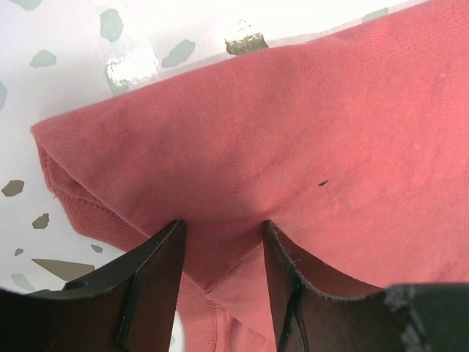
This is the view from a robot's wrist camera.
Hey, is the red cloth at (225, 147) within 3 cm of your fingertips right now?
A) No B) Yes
A
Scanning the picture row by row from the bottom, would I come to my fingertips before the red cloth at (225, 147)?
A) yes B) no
A
